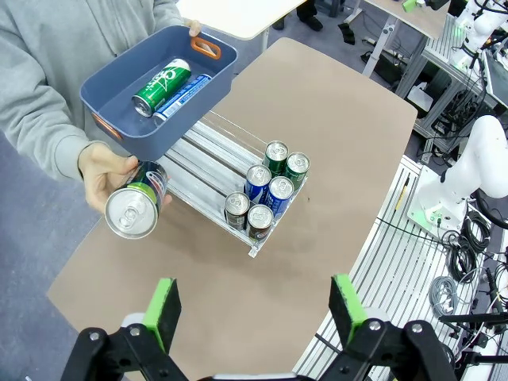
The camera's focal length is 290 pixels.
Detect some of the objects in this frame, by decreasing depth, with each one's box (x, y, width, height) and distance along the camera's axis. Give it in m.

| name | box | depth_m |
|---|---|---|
| metal can rack | [158, 112, 149, 146] | 0.749 |
| green soda can | [263, 140, 25, 38] | 0.615 |
| green soda can | [283, 152, 27, 38] | 0.607 |
| blue soda can | [245, 164, 26, 40] | 0.589 |
| blue soda can | [266, 176, 28, 41] | 0.581 |
| green soda can | [133, 59, 58, 58] | 0.495 |
| blue soda can | [152, 74, 60, 52] | 0.490 |

